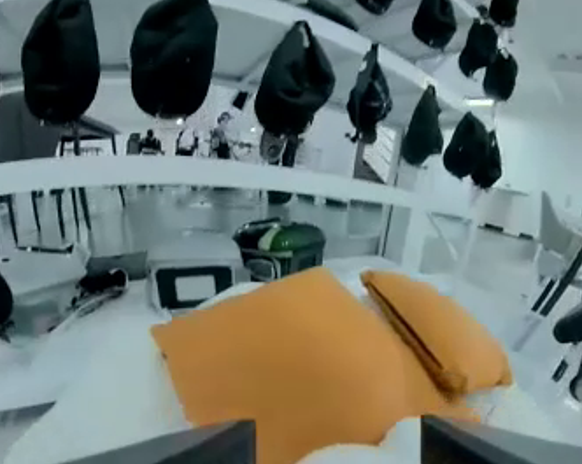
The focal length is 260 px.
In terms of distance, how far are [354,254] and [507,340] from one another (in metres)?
0.99

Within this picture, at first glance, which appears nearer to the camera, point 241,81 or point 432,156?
point 432,156

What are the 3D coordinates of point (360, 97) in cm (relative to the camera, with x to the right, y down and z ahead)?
(15.7, -33.8, 62.6)

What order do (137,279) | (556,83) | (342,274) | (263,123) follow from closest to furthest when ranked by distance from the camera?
(263,123)
(137,279)
(342,274)
(556,83)

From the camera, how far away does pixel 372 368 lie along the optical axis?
333 millimetres

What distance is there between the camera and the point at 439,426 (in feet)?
0.19

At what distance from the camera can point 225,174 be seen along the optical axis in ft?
1.90

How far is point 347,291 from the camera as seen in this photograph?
1.718 ft

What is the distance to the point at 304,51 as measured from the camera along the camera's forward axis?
0.54 m

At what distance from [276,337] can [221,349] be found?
0.280 feet

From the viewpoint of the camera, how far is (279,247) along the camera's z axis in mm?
963

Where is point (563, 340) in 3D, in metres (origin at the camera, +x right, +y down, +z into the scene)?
(0.247, 0.087, 0.148)

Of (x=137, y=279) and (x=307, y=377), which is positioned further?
(x=137, y=279)

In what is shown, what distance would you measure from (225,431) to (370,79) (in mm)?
740

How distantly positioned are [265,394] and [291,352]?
0.248 ft

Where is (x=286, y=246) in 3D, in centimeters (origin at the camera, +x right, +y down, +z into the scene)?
(-1.7, 5.0, 96.9)

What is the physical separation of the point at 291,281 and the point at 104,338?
576mm

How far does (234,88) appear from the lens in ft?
3.68

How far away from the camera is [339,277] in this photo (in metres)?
1.21

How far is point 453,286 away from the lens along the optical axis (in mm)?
1159

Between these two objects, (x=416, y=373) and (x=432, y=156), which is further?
(x=432, y=156)

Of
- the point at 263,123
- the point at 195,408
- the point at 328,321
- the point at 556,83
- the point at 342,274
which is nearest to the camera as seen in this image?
the point at 195,408

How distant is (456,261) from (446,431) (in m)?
1.36
